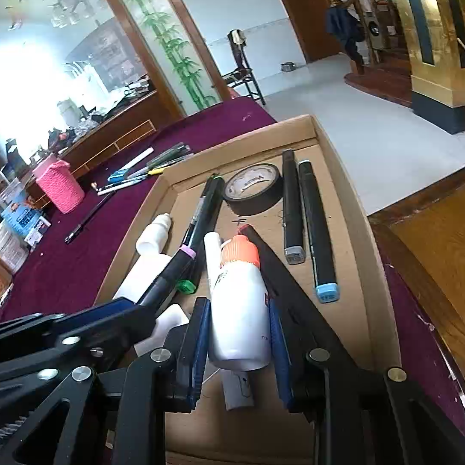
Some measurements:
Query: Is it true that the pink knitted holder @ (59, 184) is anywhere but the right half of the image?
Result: yes
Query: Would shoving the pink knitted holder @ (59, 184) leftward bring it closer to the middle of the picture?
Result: no
